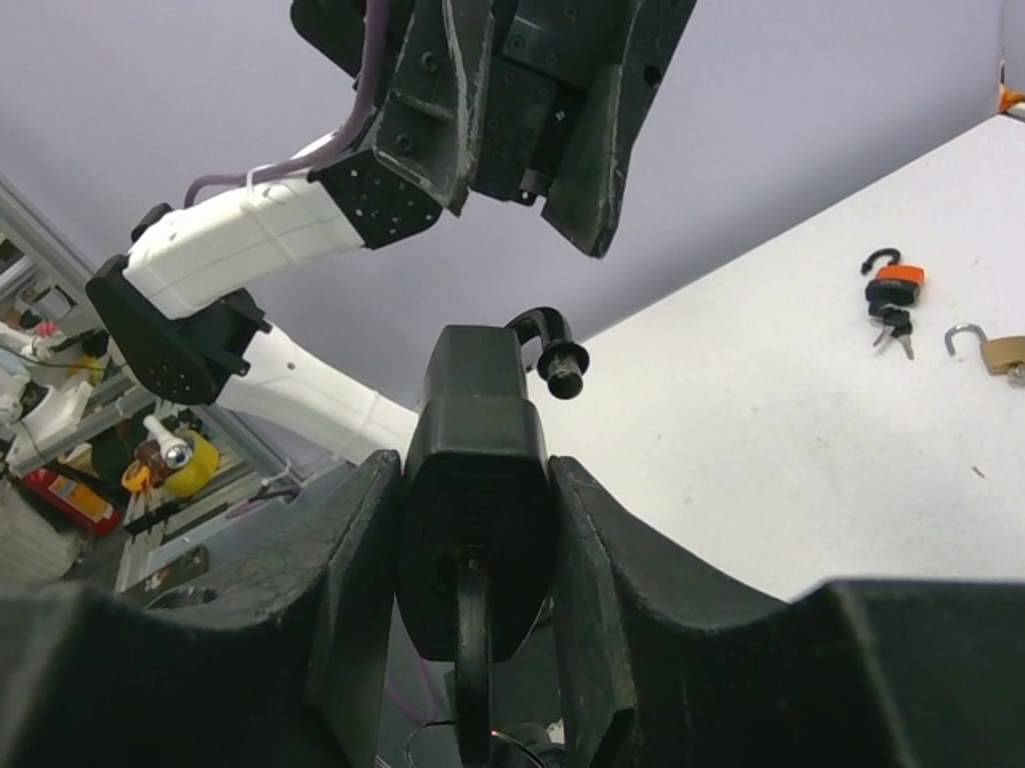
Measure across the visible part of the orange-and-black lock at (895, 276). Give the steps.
Physical size ≈ 5.7 cm
Opposite edges: (865, 287), (922, 268)
Apparent size = √((922 - 865)² + (287 - 268)²) = 60 px
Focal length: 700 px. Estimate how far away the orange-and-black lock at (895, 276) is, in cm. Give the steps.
Depth = focal length × physical size / apparent size = 700 × 5.7 / 60 = 66.5 cm
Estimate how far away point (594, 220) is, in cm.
22.4
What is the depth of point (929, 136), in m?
0.88
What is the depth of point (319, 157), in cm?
39.4
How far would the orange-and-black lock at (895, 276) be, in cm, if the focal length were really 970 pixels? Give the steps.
Depth = focal length × physical size / apparent size = 970 × 5.7 / 60 = 92.2 cm
